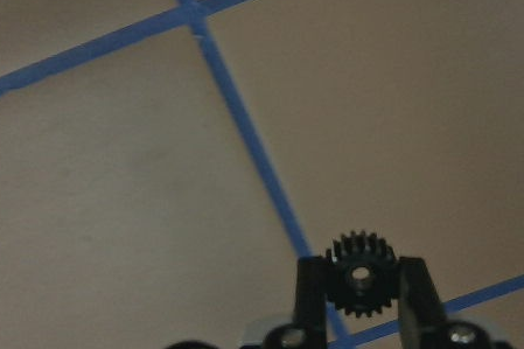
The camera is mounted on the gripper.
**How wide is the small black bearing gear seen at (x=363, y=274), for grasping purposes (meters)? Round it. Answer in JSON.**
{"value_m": 0.02}

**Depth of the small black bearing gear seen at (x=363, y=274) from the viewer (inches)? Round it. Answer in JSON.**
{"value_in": 6}

